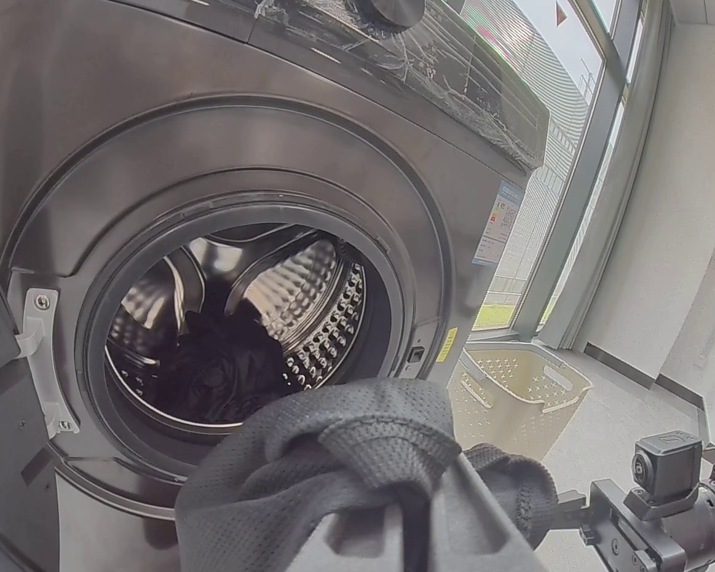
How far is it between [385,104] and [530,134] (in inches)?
8.56

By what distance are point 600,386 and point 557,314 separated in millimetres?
548

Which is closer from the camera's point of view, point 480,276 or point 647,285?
point 480,276

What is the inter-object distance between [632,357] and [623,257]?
0.733 metres

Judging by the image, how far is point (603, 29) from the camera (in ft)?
3.641

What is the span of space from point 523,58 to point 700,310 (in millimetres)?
2105

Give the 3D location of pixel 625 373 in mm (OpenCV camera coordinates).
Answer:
(1884, 670, 1752)

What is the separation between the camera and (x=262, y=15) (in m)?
0.159

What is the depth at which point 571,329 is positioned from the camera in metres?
1.854

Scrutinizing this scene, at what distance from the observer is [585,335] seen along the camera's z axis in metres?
1.952

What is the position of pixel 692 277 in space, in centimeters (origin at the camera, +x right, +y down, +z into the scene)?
(216.0, -1.7, 137.5)

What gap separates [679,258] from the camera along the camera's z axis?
4.702 feet

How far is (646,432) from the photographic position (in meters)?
1.113

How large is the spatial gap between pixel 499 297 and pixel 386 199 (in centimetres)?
164.4

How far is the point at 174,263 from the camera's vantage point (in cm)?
46.8

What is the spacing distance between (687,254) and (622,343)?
0.773 metres

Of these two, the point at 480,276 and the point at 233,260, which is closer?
the point at 480,276

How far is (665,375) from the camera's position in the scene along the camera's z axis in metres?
1.663

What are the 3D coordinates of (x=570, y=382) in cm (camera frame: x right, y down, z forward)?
(61.2, 29.6, 78.4)

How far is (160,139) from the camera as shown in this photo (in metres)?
0.176

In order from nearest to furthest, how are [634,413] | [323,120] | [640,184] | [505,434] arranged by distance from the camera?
[323,120]
[505,434]
[634,413]
[640,184]

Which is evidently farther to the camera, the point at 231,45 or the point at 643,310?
the point at 643,310

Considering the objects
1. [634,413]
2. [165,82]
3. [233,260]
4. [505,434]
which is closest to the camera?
[165,82]
